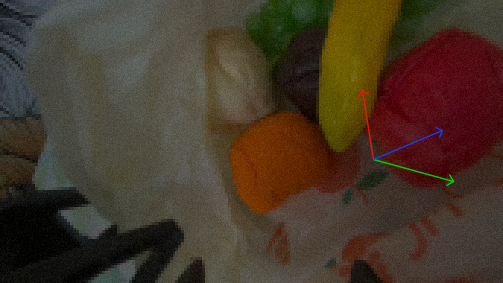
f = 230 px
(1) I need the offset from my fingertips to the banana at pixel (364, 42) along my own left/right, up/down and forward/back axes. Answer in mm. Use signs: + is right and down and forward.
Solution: (40, -79, 48)
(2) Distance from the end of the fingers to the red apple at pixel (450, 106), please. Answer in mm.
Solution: 99
